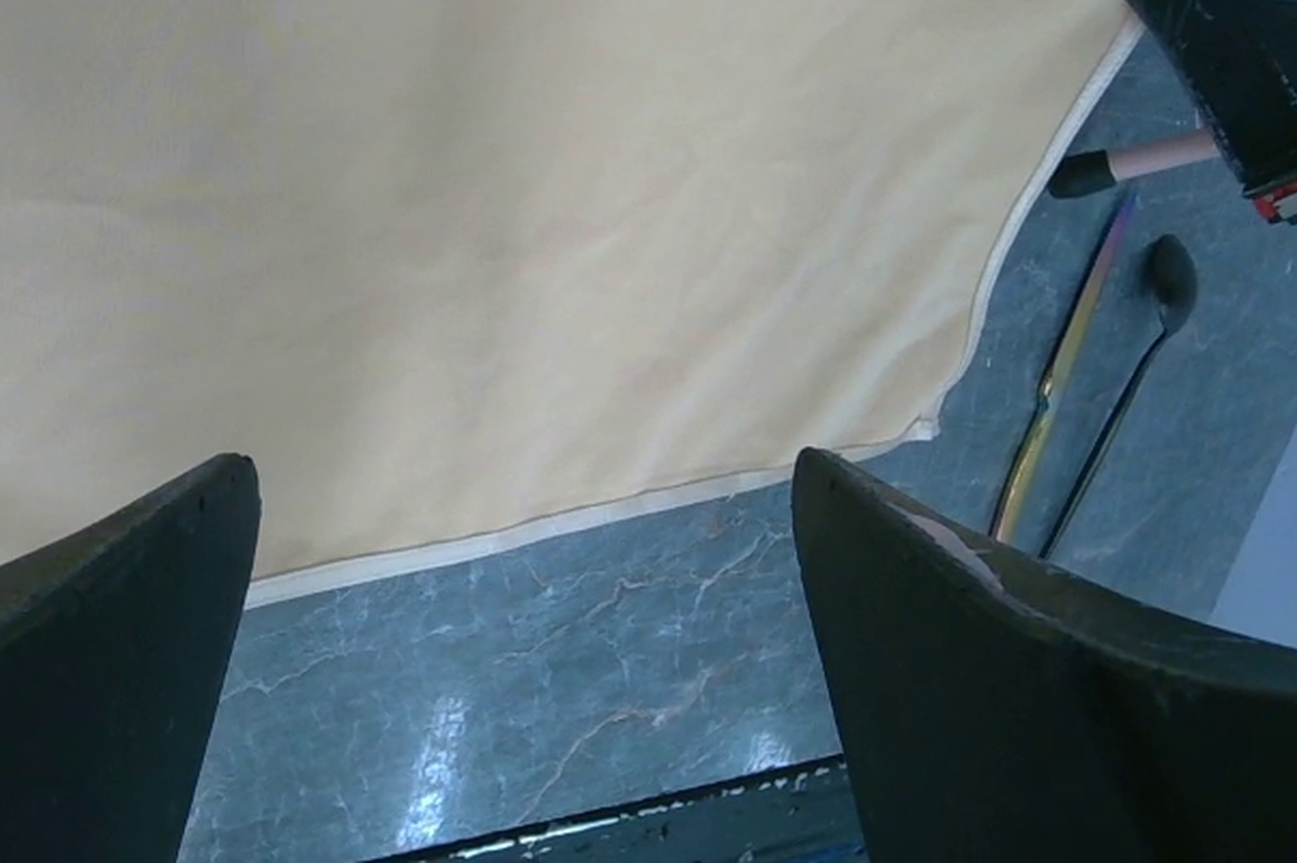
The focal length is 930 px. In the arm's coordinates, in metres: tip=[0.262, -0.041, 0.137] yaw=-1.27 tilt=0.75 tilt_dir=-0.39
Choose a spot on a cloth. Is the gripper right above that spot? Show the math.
Cloth: pixel (452, 166)
Where the gripper would land: (279, 289)
Gap right in the image: about 0.053 m
Gap up in the image: about 0.030 m
Image right, in the arm's axes = (cos(yaw), sin(yaw)) = (cos(-1.27), sin(-1.27)) = (0.296, -0.955)
Image up, in the arm's axes = (-sin(yaw), cos(yaw)) = (0.955, 0.296)
Move = gap right * image right + gap up * image up = 0.053 * (0.296, -0.955) + 0.030 * (0.955, 0.296) = (0.044, -0.042) m
New position = tip + move = (0.262, -0.041) + (0.044, -0.042) = (0.306, -0.083) m
Length of the move = sqrt(0.044^2 + (-0.042)^2) = 0.061 m
Lined up (within 0.02 m)? 0.061 >= 0.02, so no
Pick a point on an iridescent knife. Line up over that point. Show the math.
Iridescent knife: pixel (1057, 370)
Where the gripper would land: (279, 289)
Gap right in the image: about 0.408 m
Gap up in the image: about -0.102 m
Image right, in the arm's axes = (cos(yaw), sin(yaw)) = (cos(-1.27), sin(-1.27)) = (0.296, -0.955)
Image up, in the arm's axes = (-sin(yaw), cos(yaw)) = (0.955, 0.296)
Move = gap right * image right + gap up * image up = 0.408 * (0.296, -0.955) + (-0.102) * (0.955, 0.296) = (0.023, -0.420) m
New position = tip + move = (0.262, -0.041) + (0.023, -0.420) = (0.285, -0.461) m
Length of the move = sqrt(0.023^2 + (-0.420)^2) = 0.421 m
Lined up to begin with (within 0.02 m)? 0.421 >= 0.02, so no
